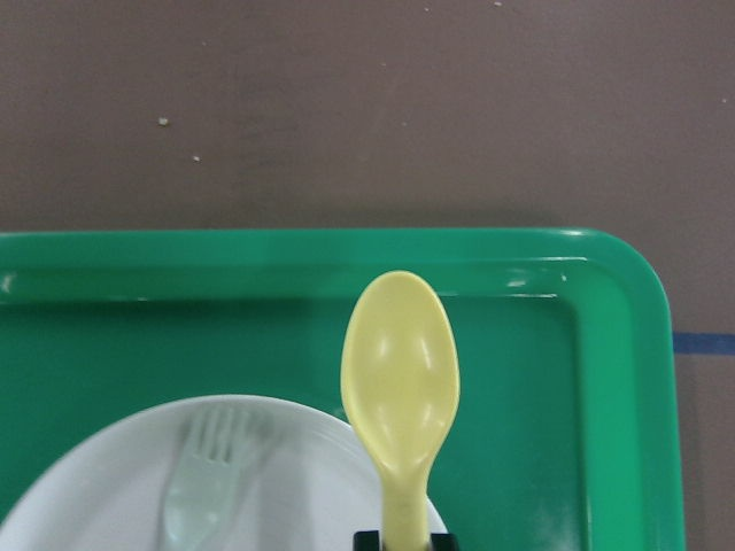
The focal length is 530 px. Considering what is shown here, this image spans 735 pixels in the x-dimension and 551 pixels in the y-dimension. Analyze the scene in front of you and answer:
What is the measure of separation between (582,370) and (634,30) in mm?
169

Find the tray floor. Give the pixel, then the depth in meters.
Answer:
(517, 378), 0.237 meters

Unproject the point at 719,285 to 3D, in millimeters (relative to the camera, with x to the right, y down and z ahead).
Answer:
(165, 4, 250)

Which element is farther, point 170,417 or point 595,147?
point 595,147

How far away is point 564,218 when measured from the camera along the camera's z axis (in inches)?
9.83

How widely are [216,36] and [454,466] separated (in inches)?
8.81

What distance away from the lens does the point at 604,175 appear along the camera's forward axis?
0.831 feet

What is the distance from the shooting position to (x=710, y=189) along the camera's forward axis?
0.839ft

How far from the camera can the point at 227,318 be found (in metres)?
0.234

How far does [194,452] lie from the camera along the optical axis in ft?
0.710

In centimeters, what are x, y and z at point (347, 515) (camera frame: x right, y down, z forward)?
(-0.8, 9.8, 21.9)

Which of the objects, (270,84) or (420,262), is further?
(270,84)

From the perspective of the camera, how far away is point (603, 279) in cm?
22.0

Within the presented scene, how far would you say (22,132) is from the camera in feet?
0.787

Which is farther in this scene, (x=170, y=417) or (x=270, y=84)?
(x=270, y=84)

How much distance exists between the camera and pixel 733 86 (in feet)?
0.861

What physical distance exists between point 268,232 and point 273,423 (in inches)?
3.06

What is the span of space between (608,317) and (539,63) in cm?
12.5
